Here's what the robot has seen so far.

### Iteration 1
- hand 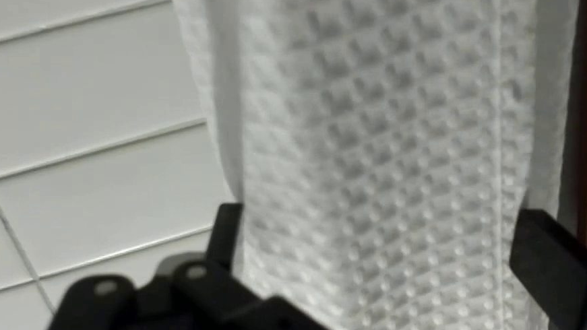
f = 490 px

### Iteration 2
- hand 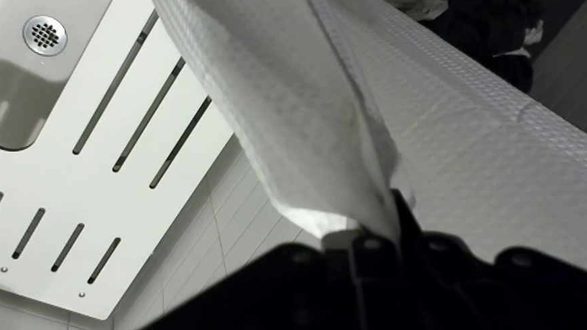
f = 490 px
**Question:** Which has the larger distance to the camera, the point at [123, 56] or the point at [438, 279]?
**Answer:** the point at [123, 56]

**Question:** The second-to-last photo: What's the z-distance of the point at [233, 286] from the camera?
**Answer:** 4.2 in

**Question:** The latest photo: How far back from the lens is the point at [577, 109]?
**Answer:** 64.4 in

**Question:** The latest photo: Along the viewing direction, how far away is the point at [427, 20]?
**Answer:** 49.0 in

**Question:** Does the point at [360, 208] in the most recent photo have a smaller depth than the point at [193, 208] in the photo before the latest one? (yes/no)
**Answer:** yes

